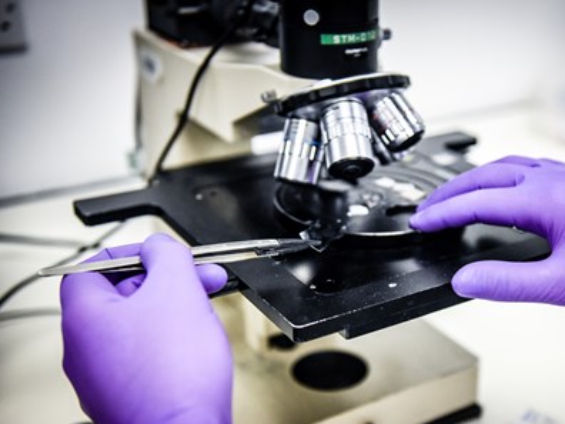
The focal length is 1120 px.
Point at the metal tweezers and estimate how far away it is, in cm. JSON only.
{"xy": [197, 256], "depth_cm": 48.0}
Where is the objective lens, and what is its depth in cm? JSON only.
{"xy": [347, 139], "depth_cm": 47.4}
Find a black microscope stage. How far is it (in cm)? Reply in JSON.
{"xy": [331, 210], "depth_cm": 53.9}
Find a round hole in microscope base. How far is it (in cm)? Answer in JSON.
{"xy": [330, 370], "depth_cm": 58.3}
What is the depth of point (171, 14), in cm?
59.3
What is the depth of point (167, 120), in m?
0.617
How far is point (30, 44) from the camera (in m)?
0.712
